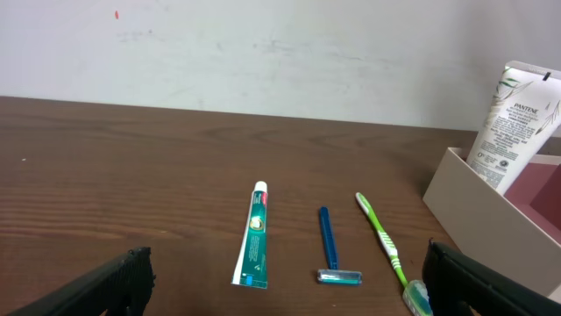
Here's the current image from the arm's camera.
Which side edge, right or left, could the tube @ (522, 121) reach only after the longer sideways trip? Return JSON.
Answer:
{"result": "left"}
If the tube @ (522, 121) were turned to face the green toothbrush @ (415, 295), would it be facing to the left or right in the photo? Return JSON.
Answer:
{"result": "left"}
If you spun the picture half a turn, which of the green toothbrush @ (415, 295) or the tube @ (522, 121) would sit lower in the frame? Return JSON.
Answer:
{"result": "the tube"}
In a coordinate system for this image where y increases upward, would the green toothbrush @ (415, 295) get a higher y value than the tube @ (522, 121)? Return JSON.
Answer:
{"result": "no"}
